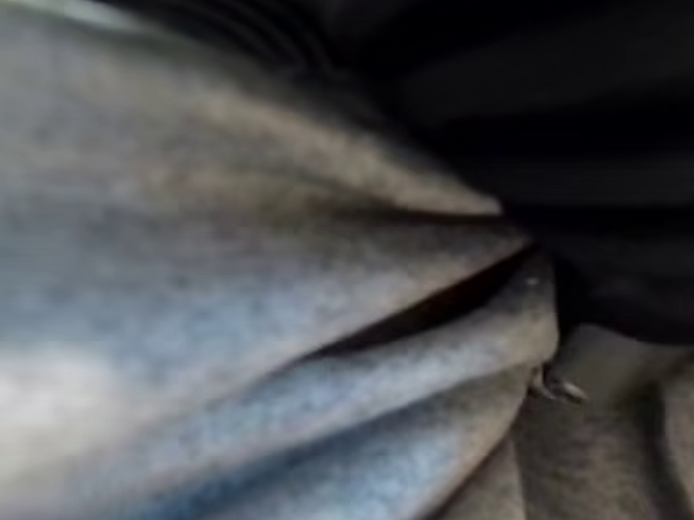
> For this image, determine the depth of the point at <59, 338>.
5.5 cm
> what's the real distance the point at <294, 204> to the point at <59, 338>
3.2 cm
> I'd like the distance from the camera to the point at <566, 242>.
7.6 cm
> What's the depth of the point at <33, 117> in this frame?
6.1 cm
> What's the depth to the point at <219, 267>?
6.5 cm
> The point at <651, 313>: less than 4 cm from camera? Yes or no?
no
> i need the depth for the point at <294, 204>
7.2 cm
